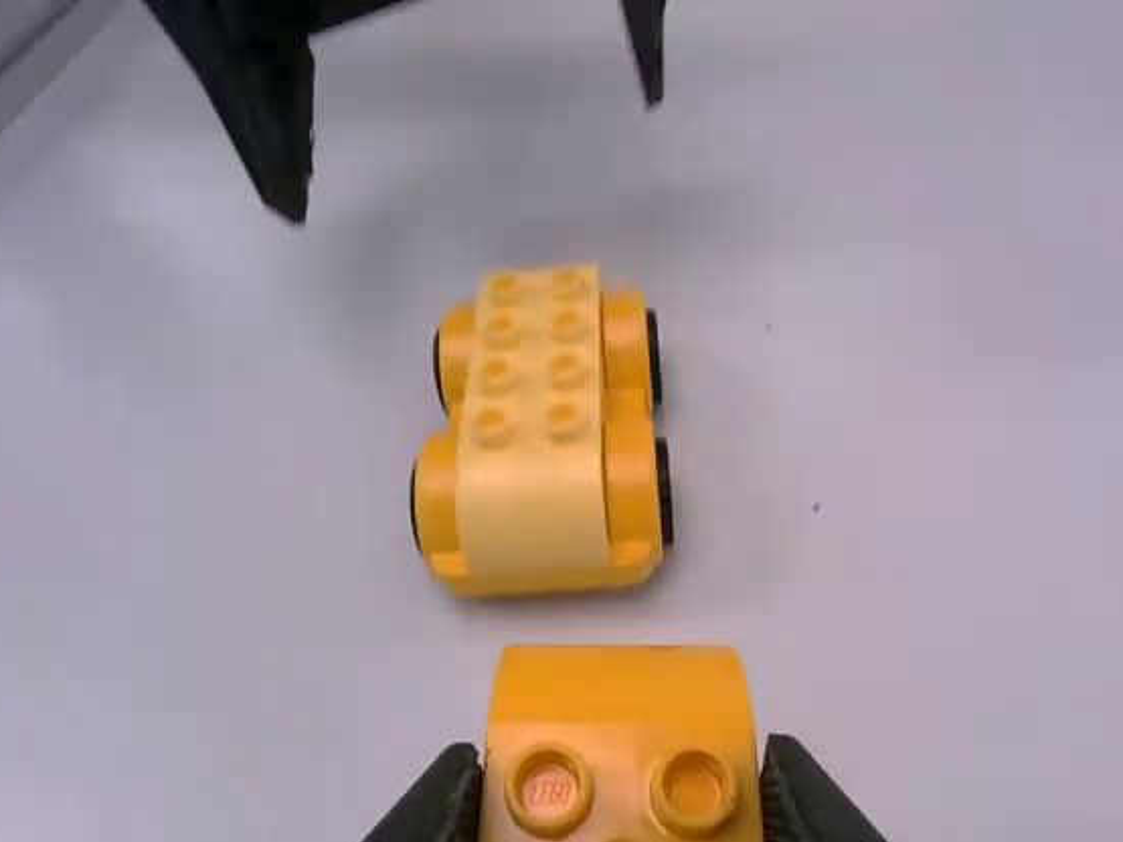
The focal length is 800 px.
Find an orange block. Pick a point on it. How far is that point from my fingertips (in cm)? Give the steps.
Where the fingertips would meet: pixel (625, 786), depth ≈ 9.5 cm
Orange block: pixel (618, 687), depth ≈ 9.4 cm
Ahead = object depth - fingertip depth = 9.4 - 9.5 = -0.1 cm
Right of the fingertips ≈ -0.1 cm
Down from the fingertips ≈ -1.2 cm
Total distance = √(ahead² + right² + down²) = √((-0.1)² + (-0.1)² + (-1.2)²) = 1.2 cm
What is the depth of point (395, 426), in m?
0.232
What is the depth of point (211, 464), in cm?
23.0
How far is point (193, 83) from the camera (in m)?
0.391
